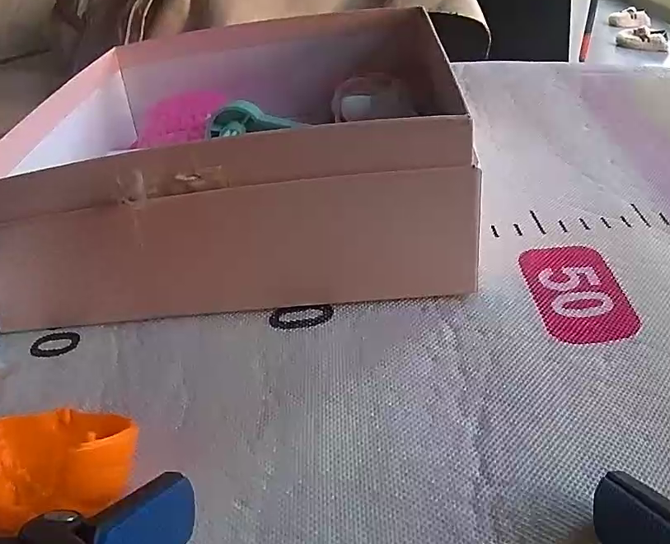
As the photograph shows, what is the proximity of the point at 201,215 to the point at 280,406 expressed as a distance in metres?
0.068

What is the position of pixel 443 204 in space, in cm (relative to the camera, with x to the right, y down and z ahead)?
(3.4, -2.2, 19.4)

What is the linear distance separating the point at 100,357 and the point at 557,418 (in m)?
0.160

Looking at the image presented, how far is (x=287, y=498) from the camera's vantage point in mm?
157

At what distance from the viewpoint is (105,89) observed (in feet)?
1.109

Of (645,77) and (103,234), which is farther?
(645,77)

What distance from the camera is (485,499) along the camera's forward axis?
148 mm

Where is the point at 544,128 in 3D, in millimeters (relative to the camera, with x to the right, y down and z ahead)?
(117, -83, 329)

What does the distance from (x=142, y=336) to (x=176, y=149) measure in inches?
2.91

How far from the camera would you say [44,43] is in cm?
115.8

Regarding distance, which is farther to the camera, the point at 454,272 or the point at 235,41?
the point at 235,41

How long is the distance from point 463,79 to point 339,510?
0.329 m

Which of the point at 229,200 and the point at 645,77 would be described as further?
the point at 645,77

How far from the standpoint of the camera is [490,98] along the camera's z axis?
370mm

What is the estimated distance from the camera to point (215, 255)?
210 mm

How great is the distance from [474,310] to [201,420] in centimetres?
9.9

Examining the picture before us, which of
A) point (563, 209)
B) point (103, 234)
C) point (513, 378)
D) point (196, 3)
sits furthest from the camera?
point (196, 3)

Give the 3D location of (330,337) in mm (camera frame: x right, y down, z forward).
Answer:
(-2, 22, 209)

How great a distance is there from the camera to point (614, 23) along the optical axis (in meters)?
2.586

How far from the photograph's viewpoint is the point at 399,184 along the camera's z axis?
0.192 m

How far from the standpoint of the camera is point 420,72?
0.328 m

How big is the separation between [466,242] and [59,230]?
0.142 m

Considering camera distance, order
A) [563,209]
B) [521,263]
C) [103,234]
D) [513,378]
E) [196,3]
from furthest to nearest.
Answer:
[196,3]
[563,209]
[521,263]
[103,234]
[513,378]
